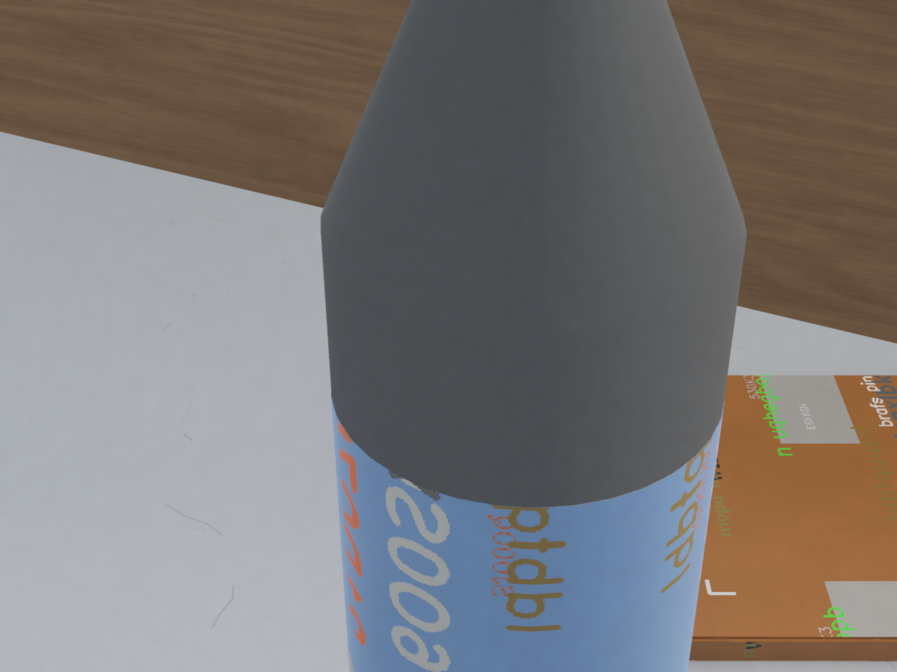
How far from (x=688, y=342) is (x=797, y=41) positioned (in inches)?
24.85

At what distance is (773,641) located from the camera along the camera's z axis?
39.5 centimetres

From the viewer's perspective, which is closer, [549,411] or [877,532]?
[549,411]

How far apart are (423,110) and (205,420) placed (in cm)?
30.5

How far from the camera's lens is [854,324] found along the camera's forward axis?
0.885 meters

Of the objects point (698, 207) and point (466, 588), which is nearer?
point (698, 207)

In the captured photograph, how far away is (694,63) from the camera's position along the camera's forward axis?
0.841m

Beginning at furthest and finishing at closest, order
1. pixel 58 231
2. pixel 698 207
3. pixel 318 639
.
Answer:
pixel 58 231 > pixel 318 639 > pixel 698 207

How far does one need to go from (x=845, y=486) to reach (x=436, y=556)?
24.8cm

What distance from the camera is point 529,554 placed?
9.34 inches

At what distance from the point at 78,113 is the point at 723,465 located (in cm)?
78.4

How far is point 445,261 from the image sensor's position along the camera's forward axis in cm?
21.3

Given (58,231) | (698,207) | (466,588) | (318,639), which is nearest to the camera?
(698,207)

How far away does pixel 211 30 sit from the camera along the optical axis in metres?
0.995

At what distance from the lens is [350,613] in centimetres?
28.0

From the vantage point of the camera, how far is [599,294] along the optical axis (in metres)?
0.211

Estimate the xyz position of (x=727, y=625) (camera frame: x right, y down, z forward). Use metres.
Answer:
(0.083, 0.086, 0.399)

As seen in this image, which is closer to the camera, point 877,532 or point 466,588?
point 466,588

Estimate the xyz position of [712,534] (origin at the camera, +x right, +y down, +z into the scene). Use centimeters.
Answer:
(8.5, 6.4, 43.2)

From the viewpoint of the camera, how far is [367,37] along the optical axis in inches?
36.93

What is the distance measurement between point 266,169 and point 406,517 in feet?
2.706

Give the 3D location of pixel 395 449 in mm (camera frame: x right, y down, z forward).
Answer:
(-9, 20, 235)

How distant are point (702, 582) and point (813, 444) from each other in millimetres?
84
